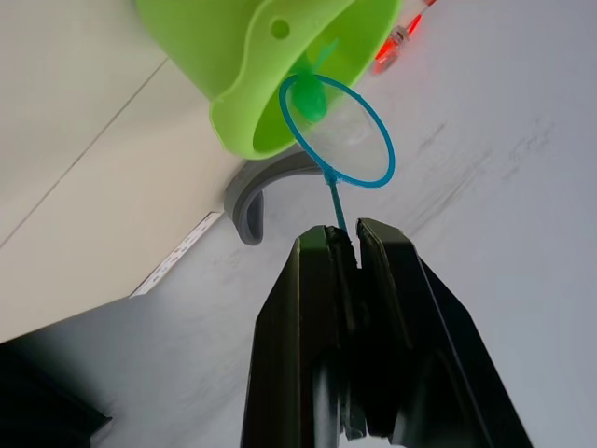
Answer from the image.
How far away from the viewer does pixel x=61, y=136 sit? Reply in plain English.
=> In camera coordinates, pixel x=61, y=136 has a depth of 0.191 meters.
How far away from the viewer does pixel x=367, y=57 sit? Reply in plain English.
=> In camera coordinates, pixel x=367, y=57 has a depth of 0.213 meters.
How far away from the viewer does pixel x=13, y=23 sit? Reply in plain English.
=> In camera coordinates, pixel x=13, y=23 has a depth of 0.125 meters.
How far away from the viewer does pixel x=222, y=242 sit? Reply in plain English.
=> In camera coordinates, pixel x=222, y=242 has a depth of 0.636 meters.
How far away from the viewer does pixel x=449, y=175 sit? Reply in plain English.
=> In camera coordinates, pixel x=449, y=175 has a depth of 0.577 meters.
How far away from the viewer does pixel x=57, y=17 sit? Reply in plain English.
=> In camera coordinates, pixel x=57, y=17 has a depth of 0.135 meters.
